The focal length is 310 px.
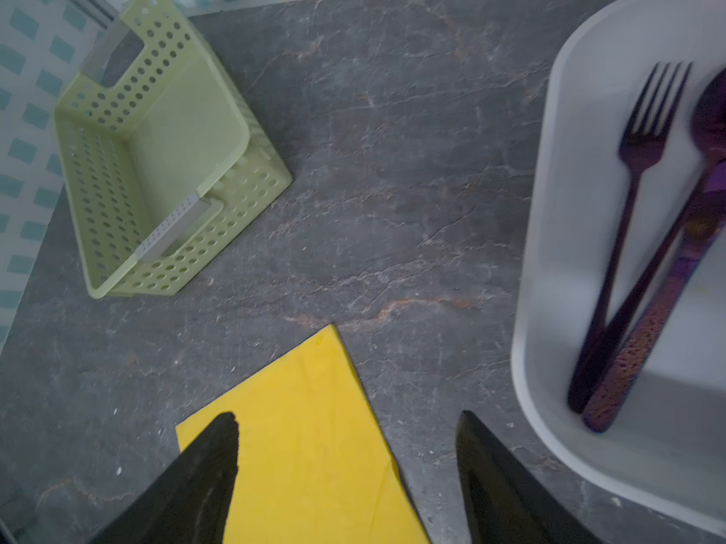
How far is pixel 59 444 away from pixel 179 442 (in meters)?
0.21

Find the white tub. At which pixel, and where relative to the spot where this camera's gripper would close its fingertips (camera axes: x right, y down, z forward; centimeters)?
[578,141], offset (16.3, -13.6, 13.3)

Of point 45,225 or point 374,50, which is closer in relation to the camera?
point 374,50

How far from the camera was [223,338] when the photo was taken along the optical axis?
31.3 centimetres

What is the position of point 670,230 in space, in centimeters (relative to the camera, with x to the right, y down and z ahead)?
(19.1, -2.4, 20.1)

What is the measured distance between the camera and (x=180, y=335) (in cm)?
33.3

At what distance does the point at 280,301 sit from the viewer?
29.6 centimetres

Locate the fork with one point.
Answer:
[629,202]

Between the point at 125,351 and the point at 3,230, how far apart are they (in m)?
0.39

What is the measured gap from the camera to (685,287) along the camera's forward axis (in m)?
0.20

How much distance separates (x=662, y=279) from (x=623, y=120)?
10.6 centimetres

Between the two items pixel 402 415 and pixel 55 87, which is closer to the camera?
pixel 402 415

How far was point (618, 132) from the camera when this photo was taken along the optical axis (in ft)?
0.72

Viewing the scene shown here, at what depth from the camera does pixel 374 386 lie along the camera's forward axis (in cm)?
25.4

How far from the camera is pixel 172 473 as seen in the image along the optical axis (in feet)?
0.23

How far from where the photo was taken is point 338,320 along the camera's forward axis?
274 millimetres

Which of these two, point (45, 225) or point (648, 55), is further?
point (45, 225)

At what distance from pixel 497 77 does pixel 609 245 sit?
0.15 meters

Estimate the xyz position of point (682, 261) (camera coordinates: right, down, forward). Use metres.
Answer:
(0.193, -0.006, 0.197)
